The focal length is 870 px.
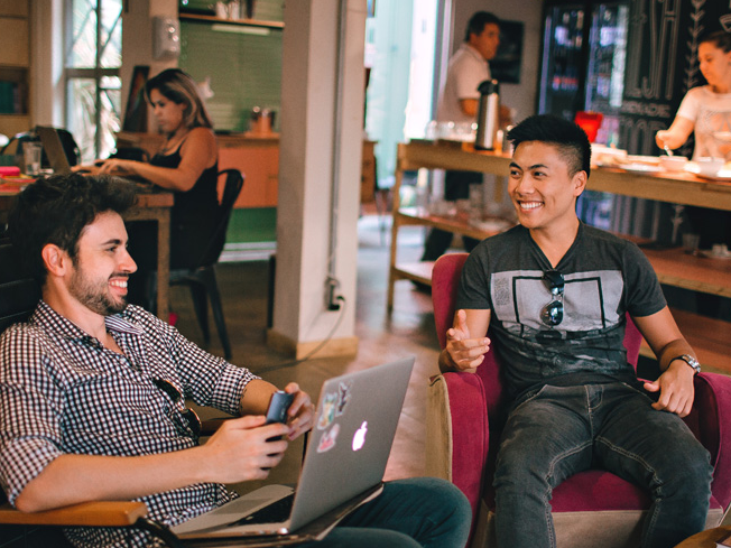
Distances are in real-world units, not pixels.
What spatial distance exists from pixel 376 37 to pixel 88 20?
280 centimetres

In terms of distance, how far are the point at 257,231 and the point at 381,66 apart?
277cm

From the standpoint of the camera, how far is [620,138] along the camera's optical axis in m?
6.55

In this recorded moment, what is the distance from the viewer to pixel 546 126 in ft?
7.75

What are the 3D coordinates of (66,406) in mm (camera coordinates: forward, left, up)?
(1596, 536, -238)

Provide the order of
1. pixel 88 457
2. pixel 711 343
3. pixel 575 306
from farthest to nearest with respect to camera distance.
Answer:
1. pixel 711 343
2. pixel 575 306
3. pixel 88 457

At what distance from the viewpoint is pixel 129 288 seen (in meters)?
3.86

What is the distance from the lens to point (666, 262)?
13.1 feet

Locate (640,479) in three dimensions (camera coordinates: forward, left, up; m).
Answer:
(2.05, -0.66, -0.49)

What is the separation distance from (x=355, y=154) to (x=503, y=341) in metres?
2.10

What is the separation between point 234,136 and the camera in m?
6.68

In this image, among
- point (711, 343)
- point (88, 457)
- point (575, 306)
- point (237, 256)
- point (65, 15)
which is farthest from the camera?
point (65, 15)

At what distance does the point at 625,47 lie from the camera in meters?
7.47

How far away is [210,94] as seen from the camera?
21.1 feet

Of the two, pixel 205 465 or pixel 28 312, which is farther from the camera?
pixel 28 312

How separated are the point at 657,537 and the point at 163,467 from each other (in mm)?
1156

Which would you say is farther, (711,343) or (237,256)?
(237,256)

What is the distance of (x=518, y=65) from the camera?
8788 mm

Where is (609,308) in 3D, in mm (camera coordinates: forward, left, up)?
(2316, -656, -94)

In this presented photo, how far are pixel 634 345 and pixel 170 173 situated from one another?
2.36 m

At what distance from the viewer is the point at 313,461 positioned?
144cm

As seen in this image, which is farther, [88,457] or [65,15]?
[65,15]

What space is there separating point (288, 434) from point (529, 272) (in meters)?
0.93
